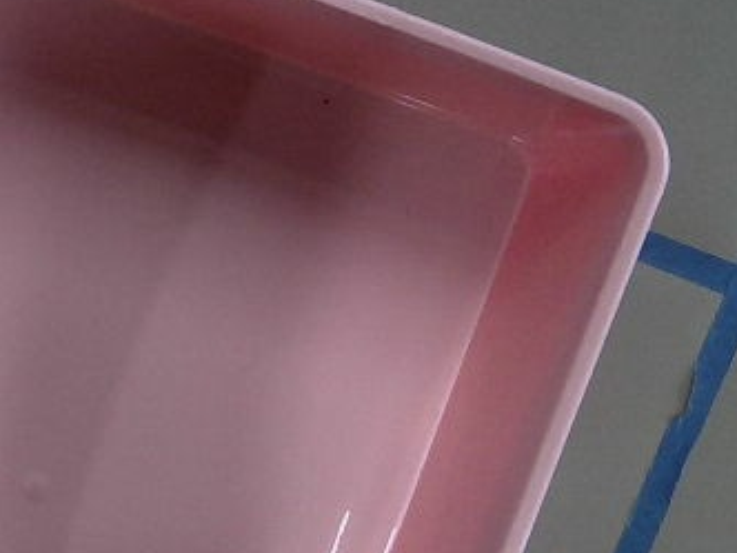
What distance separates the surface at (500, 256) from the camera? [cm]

Approx. 32.6 cm

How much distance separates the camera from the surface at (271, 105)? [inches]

Approx. 12.6 in

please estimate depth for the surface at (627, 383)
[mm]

Approx. 334 mm

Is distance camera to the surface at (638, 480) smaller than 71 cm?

Yes

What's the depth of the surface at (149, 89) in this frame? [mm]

Approx. 318 mm

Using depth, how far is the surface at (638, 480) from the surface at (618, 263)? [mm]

Approx. 136 mm

